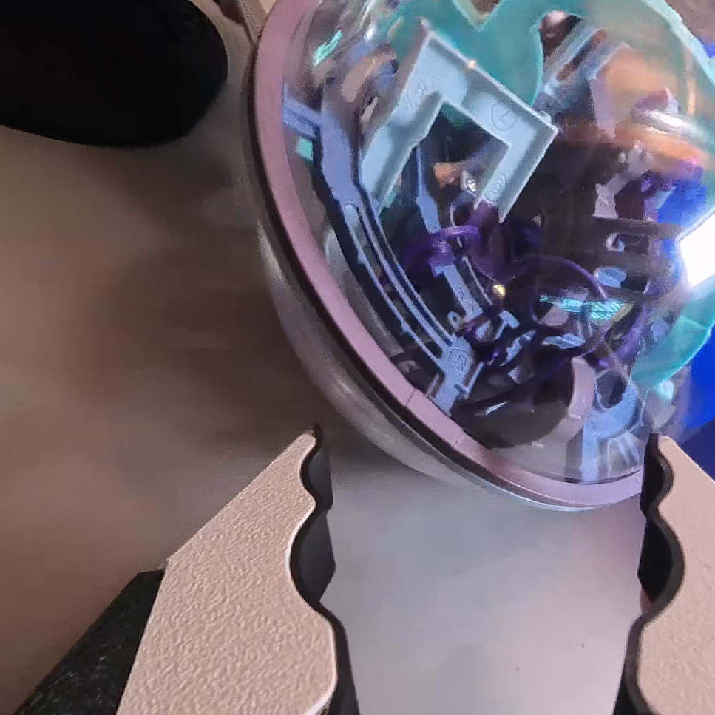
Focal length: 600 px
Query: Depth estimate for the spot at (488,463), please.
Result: 12.1 cm
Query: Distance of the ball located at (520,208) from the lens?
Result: 12.8 cm
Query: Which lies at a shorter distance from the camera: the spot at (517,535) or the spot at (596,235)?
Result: The spot at (596,235)
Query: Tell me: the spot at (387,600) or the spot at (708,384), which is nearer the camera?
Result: The spot at (708,384)
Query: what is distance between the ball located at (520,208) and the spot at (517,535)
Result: 12.8 cm
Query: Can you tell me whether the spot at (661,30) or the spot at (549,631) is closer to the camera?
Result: The spot at (661,30)
